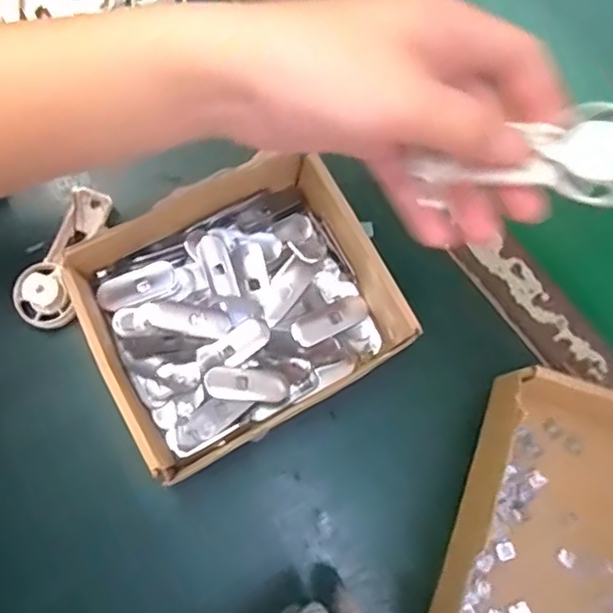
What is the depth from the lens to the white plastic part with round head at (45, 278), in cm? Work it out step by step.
Edges: (85, 186), (33, 327)
Physical size parallel to the image plane ≈ 9.7 cm
Size in the image = sqrt((85 - 33)^2 + (327 - 186)^2) = 150 px
Focal length ≈ 610 px
Depth = focal length * physical size / size in the image = 610 * 9.7 / 150 = 39.4 cm
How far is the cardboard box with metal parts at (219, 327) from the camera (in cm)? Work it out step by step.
Edges: (103, 381), (367, 233)
Physical size parallel to the image plane ≈ 18.4 cm
Size in the image = sqrt((367 - 103)^2 + (381 - 233)^2) = 303 px
Depth = focal length * physical size / size in the image = 610 * 18.4 / 303 = 37.0 cm
